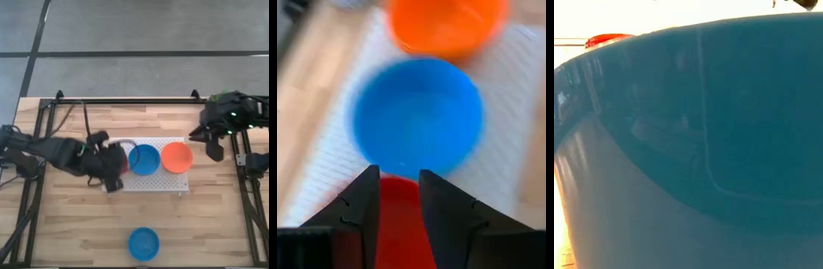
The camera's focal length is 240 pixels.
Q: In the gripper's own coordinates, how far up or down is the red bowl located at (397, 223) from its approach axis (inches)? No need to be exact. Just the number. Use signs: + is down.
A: +4
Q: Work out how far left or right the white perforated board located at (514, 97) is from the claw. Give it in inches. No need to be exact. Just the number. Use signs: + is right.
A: +8
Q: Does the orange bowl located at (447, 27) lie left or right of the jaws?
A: right
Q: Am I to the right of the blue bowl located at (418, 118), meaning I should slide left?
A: No
